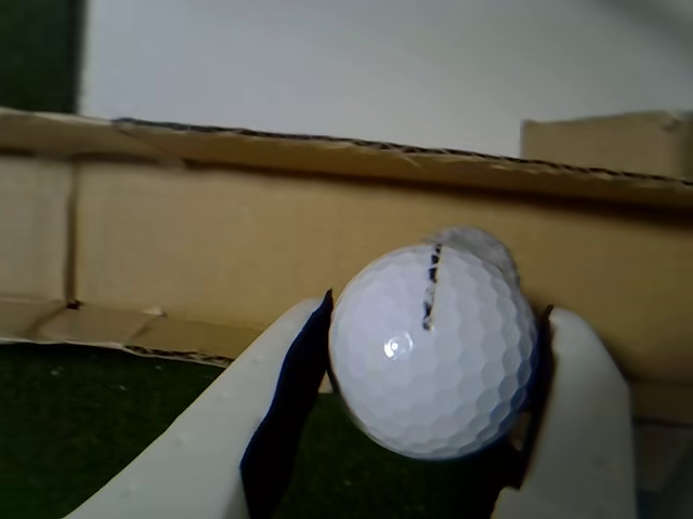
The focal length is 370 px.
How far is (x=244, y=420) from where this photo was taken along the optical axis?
7.1 cm

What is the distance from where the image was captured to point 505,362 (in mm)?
81

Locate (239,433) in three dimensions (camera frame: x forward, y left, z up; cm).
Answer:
(6.9, 1.4, -2.7)

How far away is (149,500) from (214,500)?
10 millimetres

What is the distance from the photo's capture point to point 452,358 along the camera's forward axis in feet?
0.261

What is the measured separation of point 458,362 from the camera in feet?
0.261

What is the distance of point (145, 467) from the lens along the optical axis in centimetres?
6.4

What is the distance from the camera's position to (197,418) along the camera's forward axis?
72 mm

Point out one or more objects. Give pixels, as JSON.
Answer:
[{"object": "golf ball", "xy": [434, 351]}, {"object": "cardboard strip", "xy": [324, 239]}]

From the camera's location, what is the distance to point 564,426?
0.068 m

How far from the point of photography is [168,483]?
0.200 ft

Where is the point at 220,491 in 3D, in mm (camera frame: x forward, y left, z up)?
(60, 15, -33)

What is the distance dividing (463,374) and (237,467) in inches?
1.92
